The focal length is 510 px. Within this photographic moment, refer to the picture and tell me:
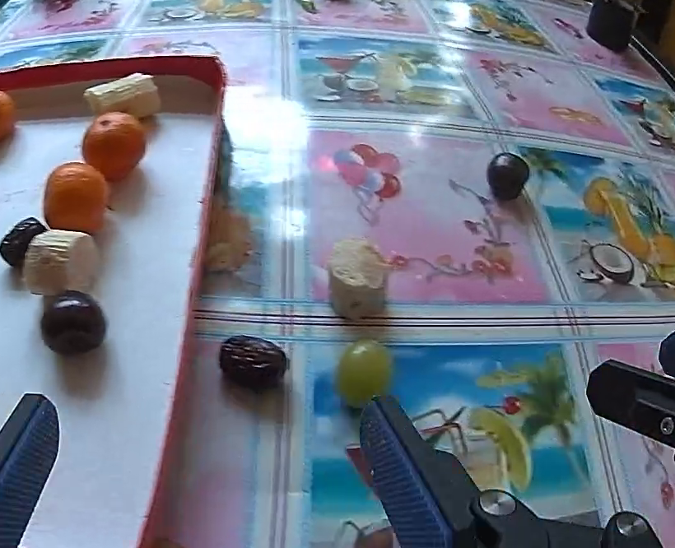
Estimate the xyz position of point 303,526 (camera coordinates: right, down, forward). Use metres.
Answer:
(-0.008, 0.088, 0.163)

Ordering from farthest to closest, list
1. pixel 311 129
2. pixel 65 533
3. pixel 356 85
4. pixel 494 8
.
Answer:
1. pixel 494 8
2. pixel 356 85
3. pixel 311 129
4. pixel 65 533

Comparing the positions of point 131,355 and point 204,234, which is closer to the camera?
point 131,355

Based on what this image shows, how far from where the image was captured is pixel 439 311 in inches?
9.10

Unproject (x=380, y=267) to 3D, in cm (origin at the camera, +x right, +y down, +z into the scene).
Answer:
(1.8, -0.3, 21.5)

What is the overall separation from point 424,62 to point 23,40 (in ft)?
1.197

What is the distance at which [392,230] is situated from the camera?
0.259 meters

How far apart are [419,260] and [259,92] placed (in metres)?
0.167

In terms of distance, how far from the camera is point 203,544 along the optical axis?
0.153 meters

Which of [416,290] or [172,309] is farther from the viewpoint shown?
[416,290]

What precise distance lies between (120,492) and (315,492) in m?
0.070

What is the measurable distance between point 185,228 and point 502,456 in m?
0.179

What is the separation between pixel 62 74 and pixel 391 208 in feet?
0.764

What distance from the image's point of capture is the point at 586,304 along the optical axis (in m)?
0.246

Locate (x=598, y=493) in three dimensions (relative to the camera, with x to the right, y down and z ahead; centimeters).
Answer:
(11.7, 9.0, 18.2)

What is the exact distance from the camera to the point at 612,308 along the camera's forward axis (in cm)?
24.7

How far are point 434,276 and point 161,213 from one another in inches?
5.46

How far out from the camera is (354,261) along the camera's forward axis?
21.2 centimetres

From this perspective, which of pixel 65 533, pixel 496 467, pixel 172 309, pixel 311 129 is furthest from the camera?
pixel 311 129

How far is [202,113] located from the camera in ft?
0.988

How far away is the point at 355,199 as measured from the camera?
0.269m

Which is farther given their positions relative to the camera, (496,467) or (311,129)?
(311,129)

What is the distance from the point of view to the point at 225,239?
9.51 inches
